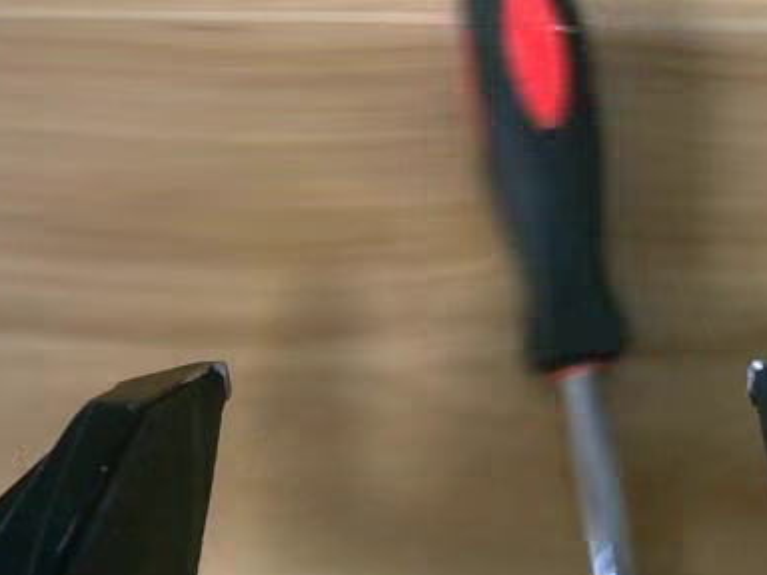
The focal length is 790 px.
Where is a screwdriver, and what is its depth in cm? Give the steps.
Position in the image: (522, 26)
Edge pixels: (527, 360), (624, 346)
Apparent span = √((624 − 527)² + (360 − 346)²) = 98 px
Real span ≈ 1.7 cm
Distance = focal length × real span / apparent span = 790 × 1.7 / 98 = 13.7 cm
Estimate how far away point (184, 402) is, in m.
0.088
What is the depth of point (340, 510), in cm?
13.9
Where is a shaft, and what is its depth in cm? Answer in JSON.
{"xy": [598, 476], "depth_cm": 13.0}
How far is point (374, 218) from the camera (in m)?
0.162
